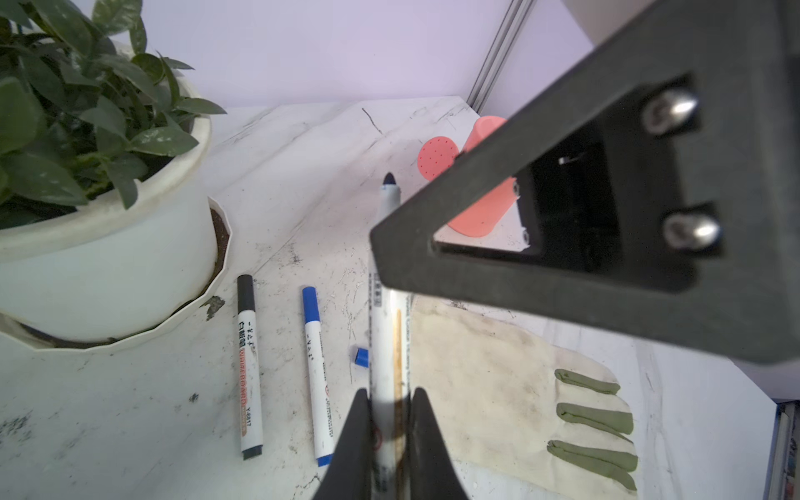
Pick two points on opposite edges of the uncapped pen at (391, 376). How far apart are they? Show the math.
Real span ≈ 1.2 cm
Edge pixels: (369, 376), (409, 376)
Span in the image = 409 - 369 = 40 px
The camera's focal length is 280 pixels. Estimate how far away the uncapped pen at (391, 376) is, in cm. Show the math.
Depth = focal length * real span / span in the image = 280 * 1.2 / 40 = 8.4 cm
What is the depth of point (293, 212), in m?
0.335
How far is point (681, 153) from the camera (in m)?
0.050
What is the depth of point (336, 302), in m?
0.287
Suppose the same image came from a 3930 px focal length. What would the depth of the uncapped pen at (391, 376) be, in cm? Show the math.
Depth = focal length * real span / span in the image = 3930 * 1.2 / 40 = 117.9 cm
